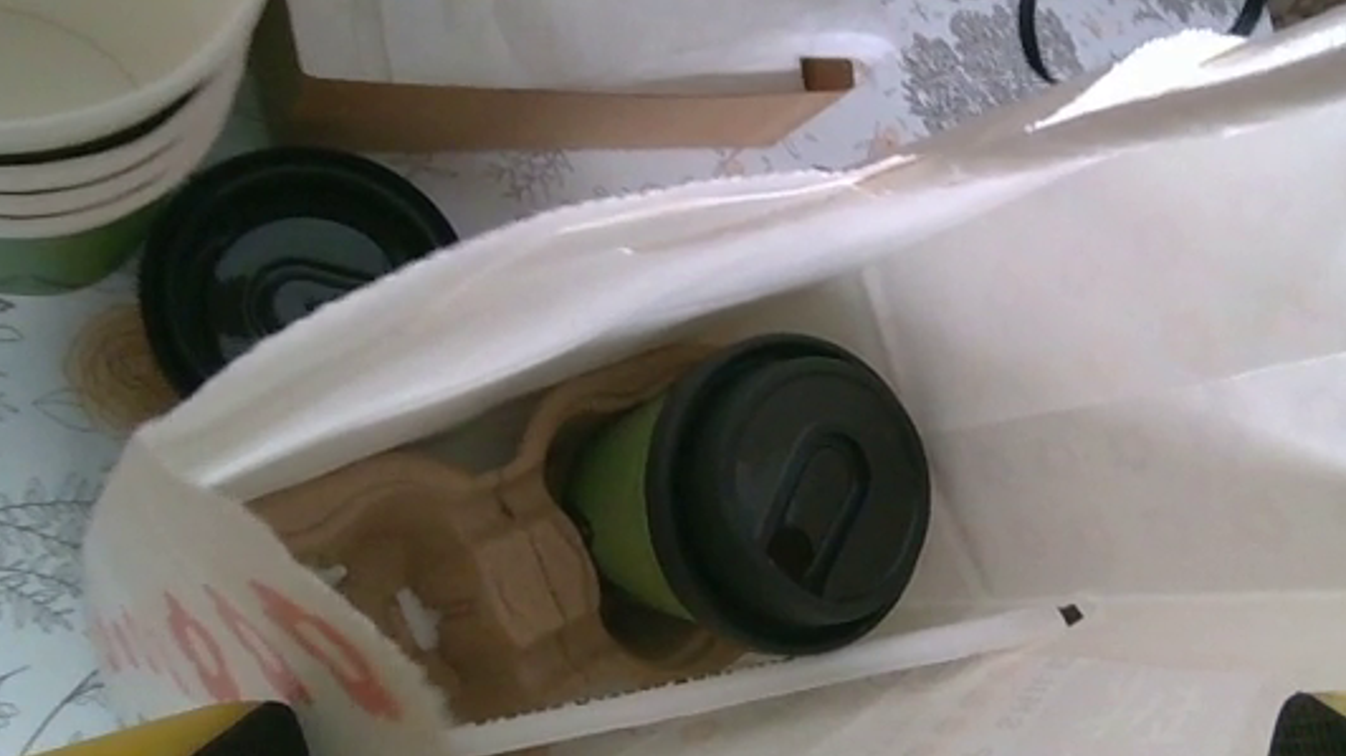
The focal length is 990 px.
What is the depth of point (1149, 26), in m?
0.635
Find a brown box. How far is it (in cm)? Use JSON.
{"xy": [557, 104], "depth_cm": 33.2}
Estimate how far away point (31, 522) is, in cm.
26.7
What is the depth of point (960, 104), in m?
0.515
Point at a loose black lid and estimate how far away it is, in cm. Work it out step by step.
Pixel: (279, 256)
Endpoints: (143, 314), (390, 171)
Apparent size = sqrt((390 - 143)^2 + (314 - 171)^2) = 285 px
True size: about 8.2 cm
Depth = focal length * true size / apparent size = 990 * 8.2 / 285 = 28.5 cm
